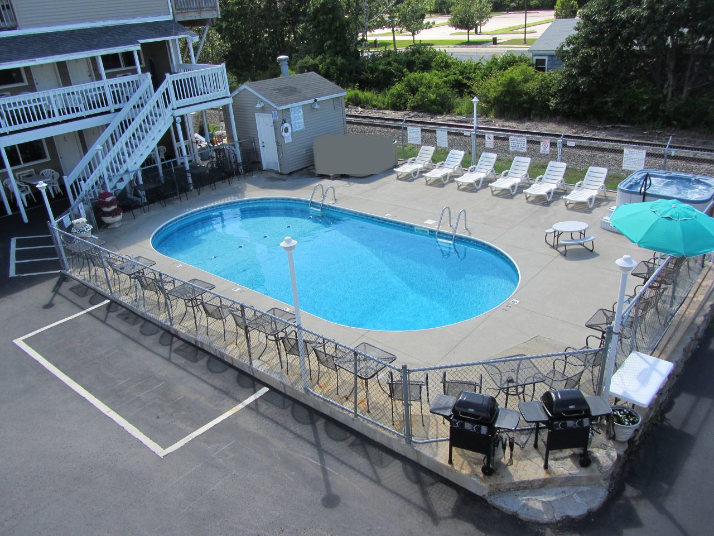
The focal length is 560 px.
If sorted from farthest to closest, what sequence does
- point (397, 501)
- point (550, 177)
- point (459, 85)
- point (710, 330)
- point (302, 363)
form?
1. point (459, 85)
2. point (550, 177)
3. point (710, 330)
4. point (302, 363)
5. point (397, 501)

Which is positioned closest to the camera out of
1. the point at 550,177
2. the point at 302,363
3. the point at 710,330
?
the point at 302,363

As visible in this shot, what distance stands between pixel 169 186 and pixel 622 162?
1529 cm

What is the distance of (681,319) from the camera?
32.9ft

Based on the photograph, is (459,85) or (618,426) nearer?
(618,426)

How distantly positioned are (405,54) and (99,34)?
24.2 m

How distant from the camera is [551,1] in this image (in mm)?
72500

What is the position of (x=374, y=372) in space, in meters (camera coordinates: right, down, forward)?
(0.26, 1.55, 8.30)

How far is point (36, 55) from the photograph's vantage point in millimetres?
16984

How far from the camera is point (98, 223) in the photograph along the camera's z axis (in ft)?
55.5

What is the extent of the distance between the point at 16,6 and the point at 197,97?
19.3ft

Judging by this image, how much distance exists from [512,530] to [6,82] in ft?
65.1

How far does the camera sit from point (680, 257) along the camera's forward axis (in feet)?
32.3

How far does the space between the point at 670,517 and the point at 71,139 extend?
20.6m

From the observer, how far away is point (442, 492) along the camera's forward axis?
7.15 m

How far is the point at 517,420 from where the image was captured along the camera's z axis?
22.1 ft

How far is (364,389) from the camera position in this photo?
877 centimetres

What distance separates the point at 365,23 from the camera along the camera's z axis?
4100cm

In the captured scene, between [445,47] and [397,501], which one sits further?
[445,47]

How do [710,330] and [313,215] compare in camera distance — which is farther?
[313,215]

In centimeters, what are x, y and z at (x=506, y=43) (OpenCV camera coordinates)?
(1459, -2187, 5412)

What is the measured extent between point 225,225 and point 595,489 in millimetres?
13695

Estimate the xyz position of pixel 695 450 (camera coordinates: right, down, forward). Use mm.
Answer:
(4638, 2500, 7605)
